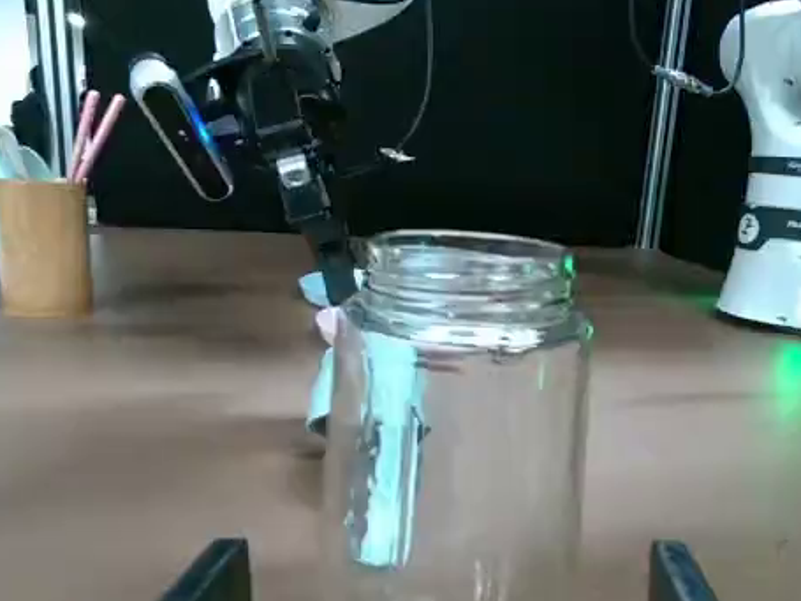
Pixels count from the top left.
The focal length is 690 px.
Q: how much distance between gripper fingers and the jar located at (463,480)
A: 20mm
